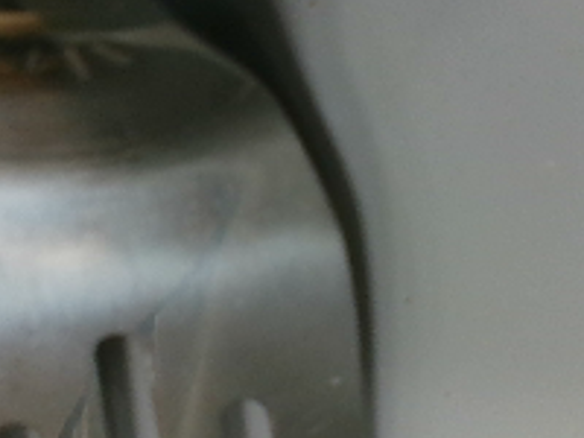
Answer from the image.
Estimate the camera's range to the point at (302, 281).
Its depth is about 7.7 cm.
What distance is the point at (407, 68) from the camera at?
Somewhere near 7.5 cm.
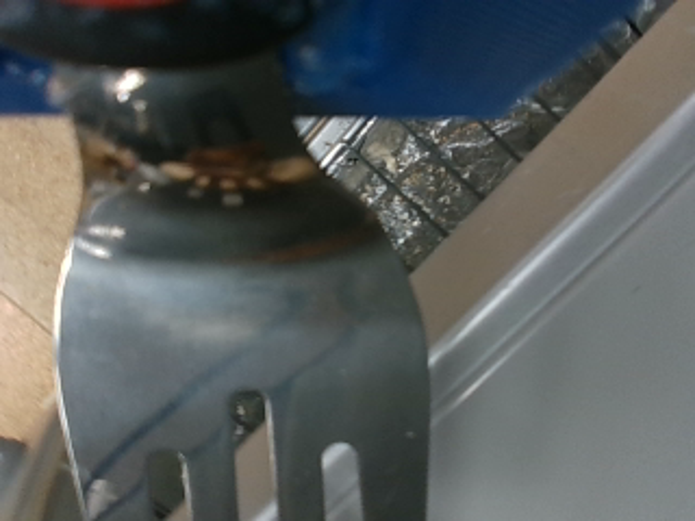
Estimate the camera's range to the point at (22, 179).
Its depth is about 35.9 cm.
What distance is the point at (620, 333) from the camera at?
Somewhere near 12.7 cm.
